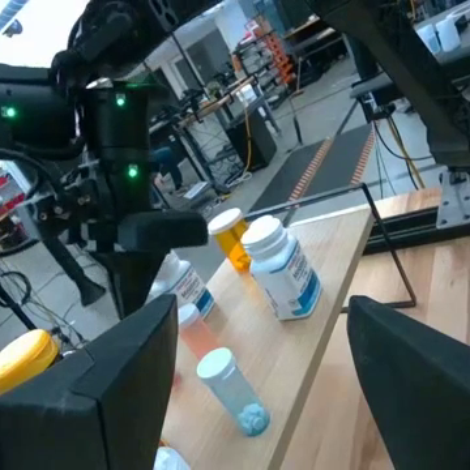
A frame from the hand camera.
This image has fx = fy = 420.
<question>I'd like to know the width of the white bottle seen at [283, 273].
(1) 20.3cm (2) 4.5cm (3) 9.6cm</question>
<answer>2</answer>
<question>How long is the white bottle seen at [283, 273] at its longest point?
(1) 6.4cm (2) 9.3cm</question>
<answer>2</answer>
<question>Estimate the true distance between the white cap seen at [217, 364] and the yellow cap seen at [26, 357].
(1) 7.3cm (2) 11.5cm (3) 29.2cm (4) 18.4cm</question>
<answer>2</answer>
